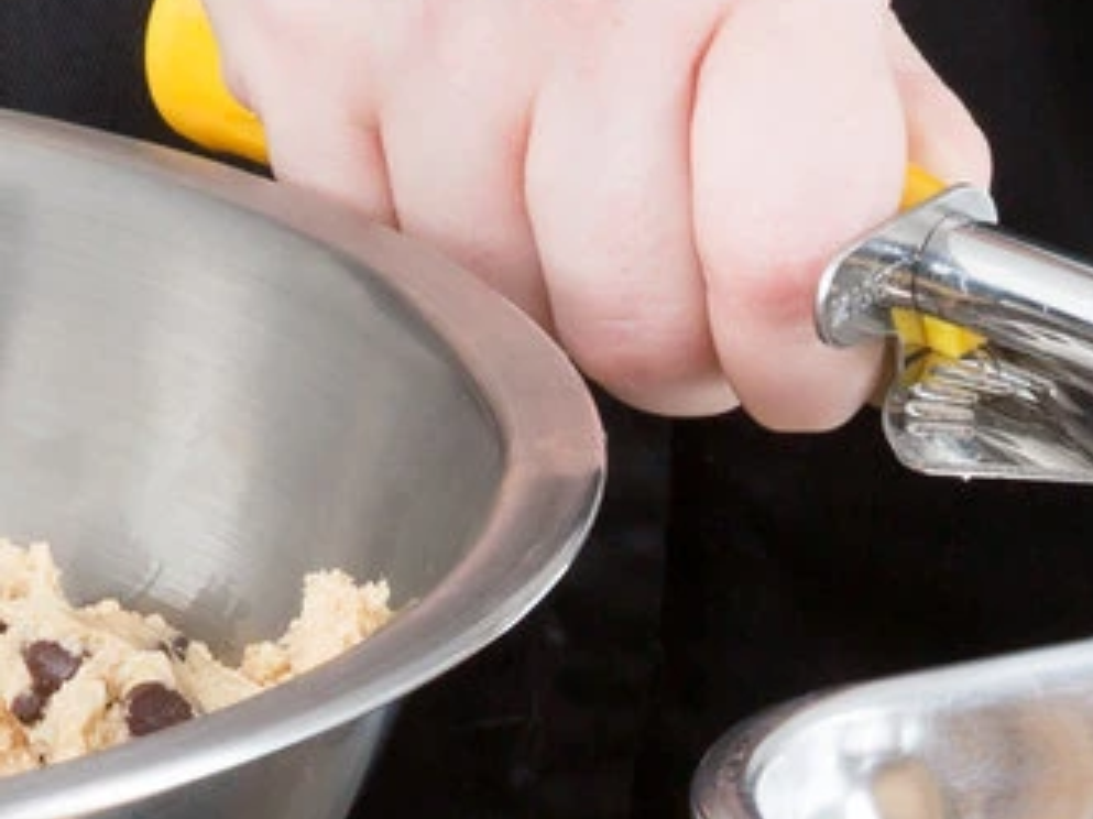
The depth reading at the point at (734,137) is 61.3 centimetres.
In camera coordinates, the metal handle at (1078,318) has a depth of 58.6 centimetres.
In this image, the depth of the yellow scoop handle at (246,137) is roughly 69.1 centimetres.
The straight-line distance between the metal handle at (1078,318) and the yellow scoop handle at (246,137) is 15.7 centimetres.
